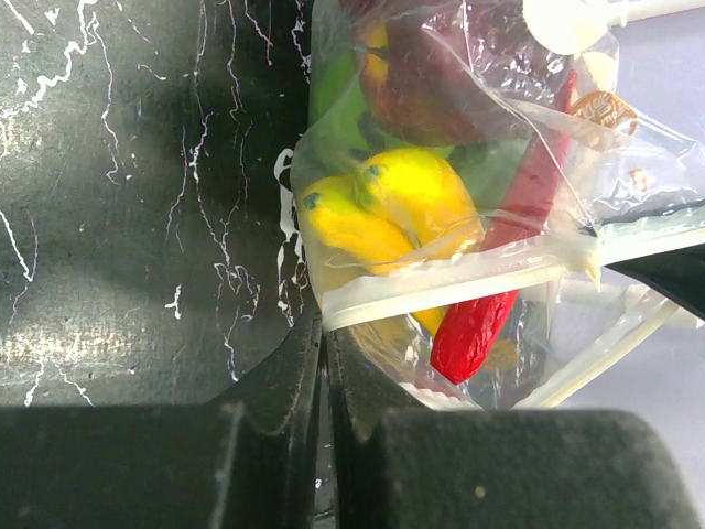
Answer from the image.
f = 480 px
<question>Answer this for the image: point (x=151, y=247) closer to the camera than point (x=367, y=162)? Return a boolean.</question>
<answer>False</answer>
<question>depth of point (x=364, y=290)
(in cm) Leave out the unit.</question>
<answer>13.8</answer>
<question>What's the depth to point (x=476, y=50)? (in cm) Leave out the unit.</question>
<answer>15.5</answer>
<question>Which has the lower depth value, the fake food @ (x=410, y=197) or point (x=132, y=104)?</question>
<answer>fake food @ (x=410, y=197)</answer>
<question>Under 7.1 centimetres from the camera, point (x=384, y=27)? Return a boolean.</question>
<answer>False</answer>
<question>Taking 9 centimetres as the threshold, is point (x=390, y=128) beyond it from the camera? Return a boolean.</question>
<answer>True</answer>
